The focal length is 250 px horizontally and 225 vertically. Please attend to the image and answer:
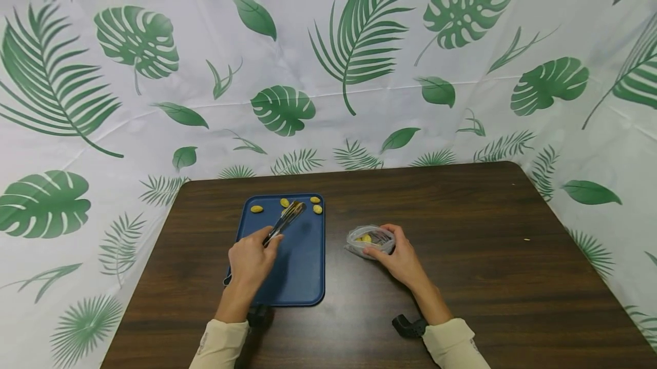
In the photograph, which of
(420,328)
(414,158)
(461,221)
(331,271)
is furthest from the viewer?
(414,158)

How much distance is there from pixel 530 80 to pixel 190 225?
900 mm

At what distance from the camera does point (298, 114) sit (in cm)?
59.2

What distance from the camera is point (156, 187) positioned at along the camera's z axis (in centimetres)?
67.1

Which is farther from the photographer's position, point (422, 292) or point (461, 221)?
point (461, 221)

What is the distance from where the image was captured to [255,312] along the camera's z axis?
1.504ft

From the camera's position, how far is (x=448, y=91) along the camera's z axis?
0.55 metres

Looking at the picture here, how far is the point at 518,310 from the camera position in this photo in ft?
1.58

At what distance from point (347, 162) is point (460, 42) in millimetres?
392

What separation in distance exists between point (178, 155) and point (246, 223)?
0.957 feet

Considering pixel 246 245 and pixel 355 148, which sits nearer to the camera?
pixel 246 245

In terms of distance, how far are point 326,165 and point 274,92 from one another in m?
0.27

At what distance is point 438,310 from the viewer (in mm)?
441

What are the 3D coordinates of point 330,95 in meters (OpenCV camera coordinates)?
(0.011, -0.226, 0.553)

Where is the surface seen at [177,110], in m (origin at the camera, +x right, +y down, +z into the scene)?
(-0.350, -0.197, 0.581)

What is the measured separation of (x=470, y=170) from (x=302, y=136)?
1.660 feet

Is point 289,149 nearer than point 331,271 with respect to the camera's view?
No

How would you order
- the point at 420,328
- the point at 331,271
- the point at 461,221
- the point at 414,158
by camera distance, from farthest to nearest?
the point at 414,158
the point at 461,221
the point at 331,271
the point at 420,328

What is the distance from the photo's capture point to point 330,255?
57.6 centimetres

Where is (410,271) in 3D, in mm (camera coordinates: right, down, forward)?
(167, 188, 482)

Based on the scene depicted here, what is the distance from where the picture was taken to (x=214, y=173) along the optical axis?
2.461ft

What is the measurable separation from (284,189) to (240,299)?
37.5 centimetres

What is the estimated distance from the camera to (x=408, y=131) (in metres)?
0.65
